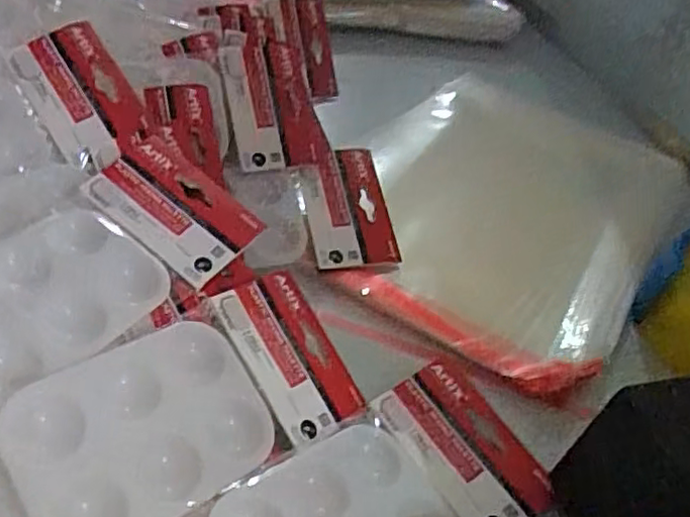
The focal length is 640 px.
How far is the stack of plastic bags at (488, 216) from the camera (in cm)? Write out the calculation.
Edge pixels: (366, 142), (645, 266)
Physical size: about 24.1 cm
Size in pixels = sqrt((645 - 366)^2 + (266 - 142)^2) = 305 px
Distance from the camera = focal length * physical size / size in pixels = 640 * 24.1 / 305 = 50.6 cm
